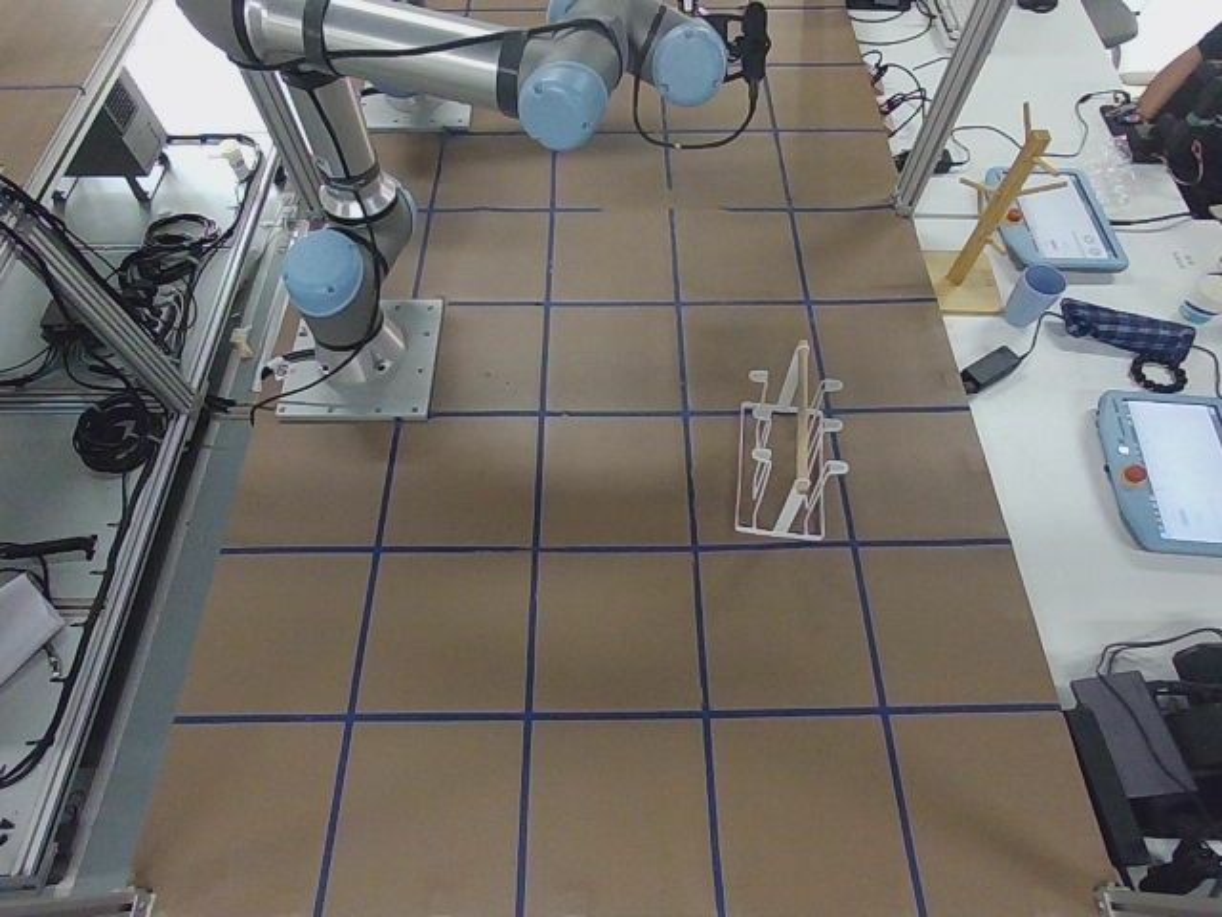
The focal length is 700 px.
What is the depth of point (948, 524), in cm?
107.4
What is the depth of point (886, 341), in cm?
125.0
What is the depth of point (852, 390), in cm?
119.7
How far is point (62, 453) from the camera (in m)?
1.888
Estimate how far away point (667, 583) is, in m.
1.034
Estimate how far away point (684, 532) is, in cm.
107.1
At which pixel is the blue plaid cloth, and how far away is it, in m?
(1140, 339), 1.308 m
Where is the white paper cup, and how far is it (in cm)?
(1201, 300), 131.0 cm
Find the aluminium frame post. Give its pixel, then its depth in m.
(978, 37), 1.103 m
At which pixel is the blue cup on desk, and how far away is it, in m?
(1037, 287), 1.298 m
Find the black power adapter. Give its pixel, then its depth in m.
(995, 363), 1.290 m
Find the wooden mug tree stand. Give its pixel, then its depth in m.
(969, 281), 1.401 m
